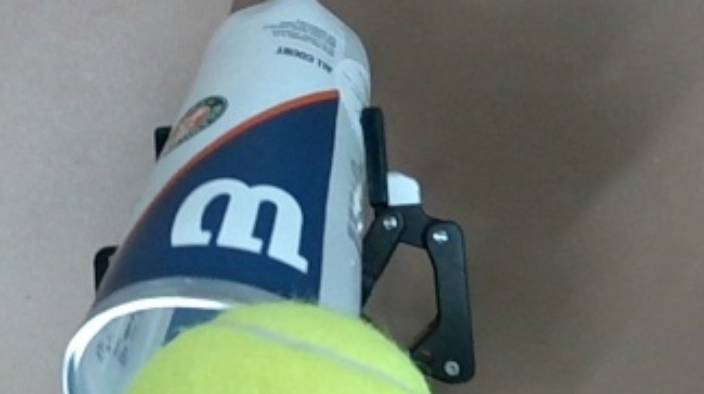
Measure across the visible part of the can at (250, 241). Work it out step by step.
True size ≈ 6.7 cm
Edges: (145, 192), (361, 293)
Size in pixels = √((361 − 145)² + (293 − 192)²) = 238 px
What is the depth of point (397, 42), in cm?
37.7
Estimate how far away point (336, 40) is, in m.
0.34
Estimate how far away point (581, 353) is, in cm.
47.5
